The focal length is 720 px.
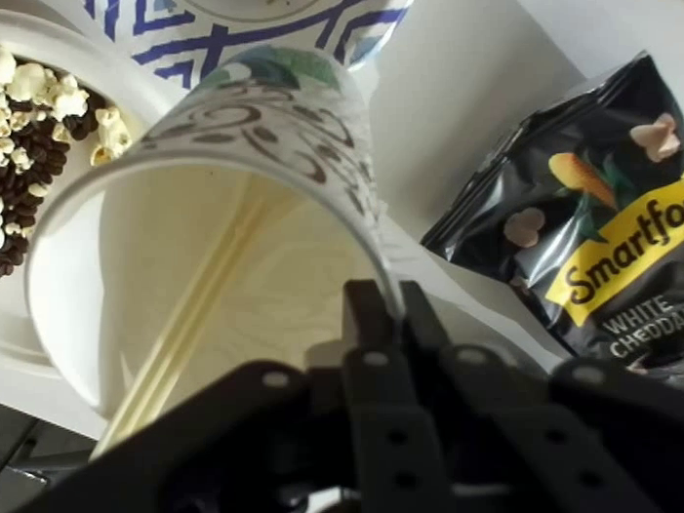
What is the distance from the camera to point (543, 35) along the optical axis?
0.312 m

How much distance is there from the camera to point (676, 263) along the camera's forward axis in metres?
0.329

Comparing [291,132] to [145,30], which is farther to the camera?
[145,30]

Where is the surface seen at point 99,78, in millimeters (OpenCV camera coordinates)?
(-113, -83, 322)

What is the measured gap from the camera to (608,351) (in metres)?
0.359

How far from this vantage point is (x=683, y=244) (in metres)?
0.322

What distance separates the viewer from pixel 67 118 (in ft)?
1.123

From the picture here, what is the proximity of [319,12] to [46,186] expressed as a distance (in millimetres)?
179

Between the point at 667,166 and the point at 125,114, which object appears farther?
the point at 125,114

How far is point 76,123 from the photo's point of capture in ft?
1.129

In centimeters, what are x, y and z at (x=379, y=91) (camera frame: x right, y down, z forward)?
(1.6, -7.6, 33.0)

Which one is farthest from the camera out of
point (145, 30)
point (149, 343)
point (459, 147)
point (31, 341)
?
point (31, 341)

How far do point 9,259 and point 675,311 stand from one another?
1.132ft

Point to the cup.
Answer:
(301,233)

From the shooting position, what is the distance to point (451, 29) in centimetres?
31.3

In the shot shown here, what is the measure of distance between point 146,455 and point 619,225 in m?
0.274

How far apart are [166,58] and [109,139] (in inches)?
2.59

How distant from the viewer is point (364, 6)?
0.282m
